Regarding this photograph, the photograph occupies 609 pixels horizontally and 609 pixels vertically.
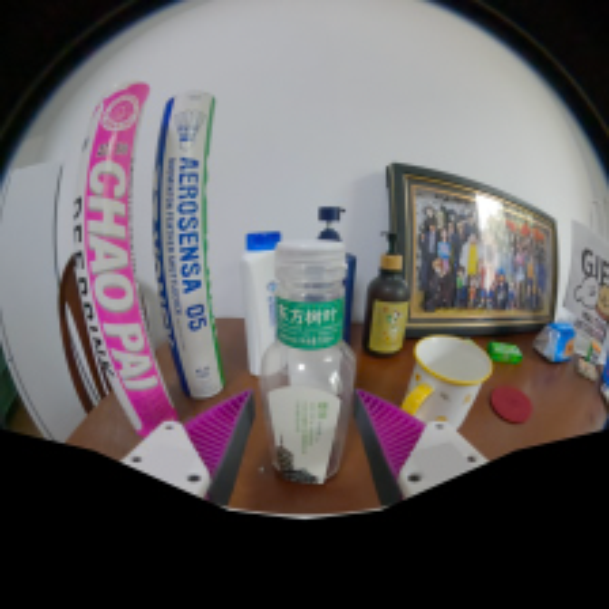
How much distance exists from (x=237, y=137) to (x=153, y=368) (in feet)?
1.577

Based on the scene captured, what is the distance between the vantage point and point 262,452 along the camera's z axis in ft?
0.675

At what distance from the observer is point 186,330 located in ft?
0.787

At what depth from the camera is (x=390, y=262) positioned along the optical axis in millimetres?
343

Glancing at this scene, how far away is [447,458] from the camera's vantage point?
0.207 feet

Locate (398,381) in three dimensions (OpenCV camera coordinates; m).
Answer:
(0.136, 0.116, 0.318)

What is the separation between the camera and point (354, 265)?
13.15 inches

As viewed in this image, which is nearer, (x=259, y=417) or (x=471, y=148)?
(x=259, y=417)

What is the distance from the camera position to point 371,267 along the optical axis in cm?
49.4

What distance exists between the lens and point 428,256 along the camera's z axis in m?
0.411

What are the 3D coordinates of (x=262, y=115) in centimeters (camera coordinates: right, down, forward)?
(-9.6, -41.3, 39.2)

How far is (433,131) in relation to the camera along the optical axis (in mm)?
378

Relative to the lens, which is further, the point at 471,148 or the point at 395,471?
the point at 471,148

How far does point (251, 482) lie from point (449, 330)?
441 mm

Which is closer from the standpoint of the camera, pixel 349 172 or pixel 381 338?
pixel 381 338

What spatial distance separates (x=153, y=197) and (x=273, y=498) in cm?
31.9

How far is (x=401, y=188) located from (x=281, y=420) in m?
0.422
